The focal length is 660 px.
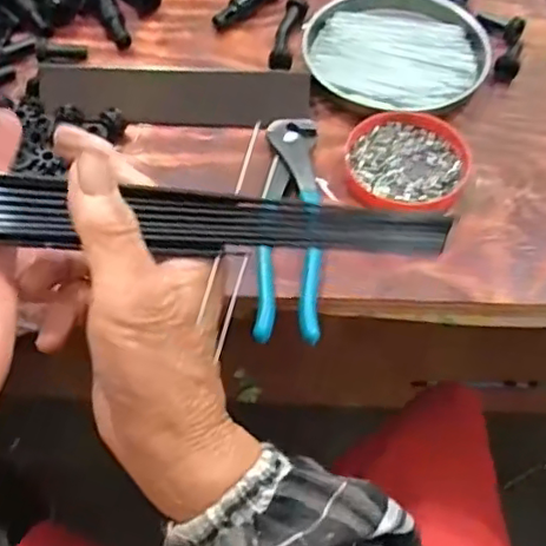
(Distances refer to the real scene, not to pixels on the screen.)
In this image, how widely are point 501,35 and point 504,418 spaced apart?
0.855 metres

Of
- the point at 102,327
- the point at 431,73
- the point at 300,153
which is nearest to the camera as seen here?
the point at 102,327

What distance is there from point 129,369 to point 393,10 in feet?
1.334

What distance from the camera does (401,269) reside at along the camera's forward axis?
40.8 centimetres

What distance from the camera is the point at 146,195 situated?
0.272 meters

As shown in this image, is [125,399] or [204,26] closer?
[125,399]

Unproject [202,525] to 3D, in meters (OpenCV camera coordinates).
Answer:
(-0.028, 0.100, 0.259)

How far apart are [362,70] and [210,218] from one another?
281 millimetres

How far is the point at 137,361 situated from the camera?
24.6 cm

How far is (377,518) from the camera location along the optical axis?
0.865ft

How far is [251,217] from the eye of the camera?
0.940ft

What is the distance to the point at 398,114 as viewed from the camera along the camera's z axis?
0.467m

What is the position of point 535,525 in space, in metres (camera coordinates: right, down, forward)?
(0.504, 0.484, 1.275)

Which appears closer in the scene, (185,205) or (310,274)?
(185,205)

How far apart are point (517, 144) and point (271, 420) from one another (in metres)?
0.792

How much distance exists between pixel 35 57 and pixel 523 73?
0.372 m

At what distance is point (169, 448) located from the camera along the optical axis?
0.839 feet

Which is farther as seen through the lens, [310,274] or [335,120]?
[335,120]

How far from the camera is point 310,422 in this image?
45.08 inches

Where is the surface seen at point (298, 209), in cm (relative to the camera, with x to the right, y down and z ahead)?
(1.1, -2.8, 29.2)

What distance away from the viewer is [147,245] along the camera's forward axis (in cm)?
26.8

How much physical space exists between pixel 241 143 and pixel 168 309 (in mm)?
237

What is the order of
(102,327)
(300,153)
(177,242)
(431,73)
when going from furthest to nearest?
(431,73), (300,153), (177,242), (102,327)
